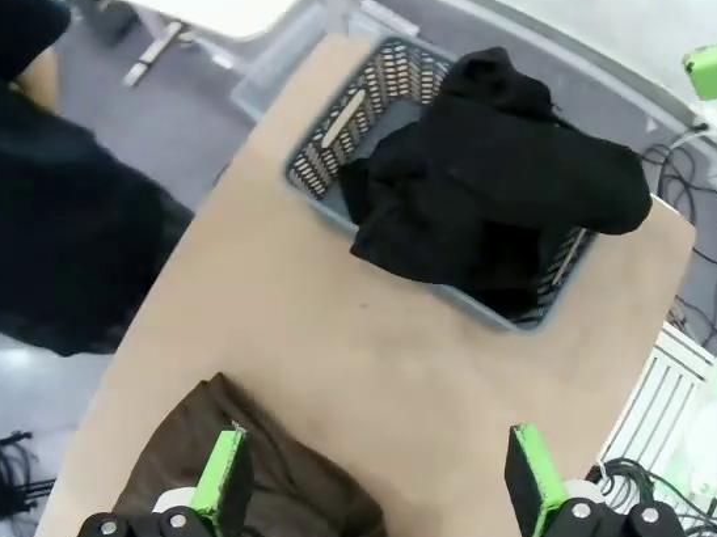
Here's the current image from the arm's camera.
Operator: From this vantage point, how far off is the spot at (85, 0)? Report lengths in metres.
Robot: roughly 1.608 metres
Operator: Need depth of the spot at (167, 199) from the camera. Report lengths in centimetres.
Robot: roughly 78.7 centimetres
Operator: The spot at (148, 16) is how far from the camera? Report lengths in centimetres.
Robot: roughly 161.4 centimetres
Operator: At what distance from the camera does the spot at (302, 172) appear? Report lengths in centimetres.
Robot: roughly 50.6 centimetres
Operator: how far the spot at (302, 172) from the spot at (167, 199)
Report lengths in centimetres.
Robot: roughly 39.4 centimetres
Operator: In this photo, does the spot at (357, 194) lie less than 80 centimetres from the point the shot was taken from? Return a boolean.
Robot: true
